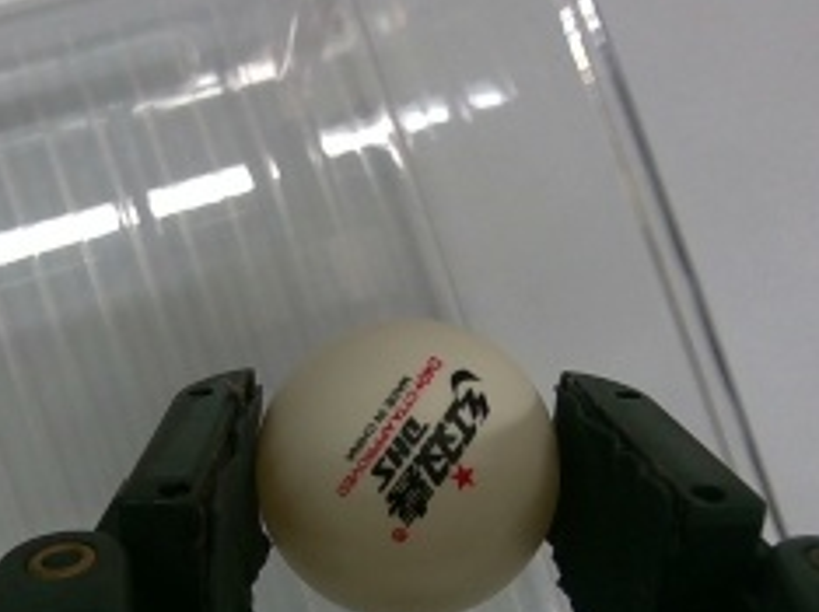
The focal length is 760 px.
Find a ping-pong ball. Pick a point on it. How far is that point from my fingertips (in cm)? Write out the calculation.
Where the fingertips would meet: at (405, 453), depth ≈ 11.2 cm
Ping-pong ball: at (404, 435), depth ≈ 7.6 cm
Ahead = object depth - fingertip depth = 7.6 - 11.2 = -3.6 cm
Right of the fingertips ≈ -0.4 cm
Down from the fingertips ≈ -0.4 cm
Straight-line distance = √(ahead² + right² + down²) = √((-3.6)² + (-0.4)² + (-0.4)²) = 3.6 cm
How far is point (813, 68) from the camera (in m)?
0.173
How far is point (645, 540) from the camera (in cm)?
7.1
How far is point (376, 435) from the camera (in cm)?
7.6
